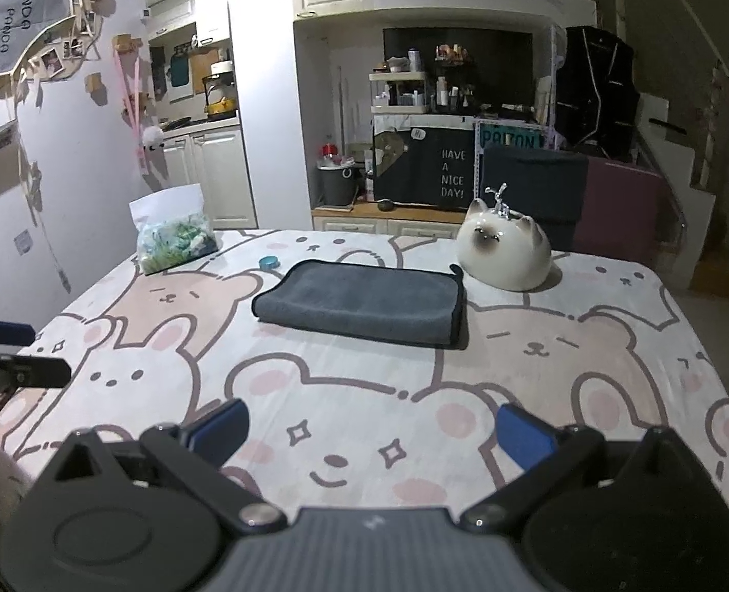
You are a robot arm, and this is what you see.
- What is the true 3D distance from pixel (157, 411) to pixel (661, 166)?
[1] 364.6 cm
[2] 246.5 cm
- 2
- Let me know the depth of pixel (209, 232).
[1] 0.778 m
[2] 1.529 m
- 1
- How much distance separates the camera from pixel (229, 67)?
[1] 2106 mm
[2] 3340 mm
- 1
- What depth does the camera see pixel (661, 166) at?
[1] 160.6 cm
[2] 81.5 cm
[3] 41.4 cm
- 1
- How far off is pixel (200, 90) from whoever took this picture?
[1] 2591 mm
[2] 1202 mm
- 1
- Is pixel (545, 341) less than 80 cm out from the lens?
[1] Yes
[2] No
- 1
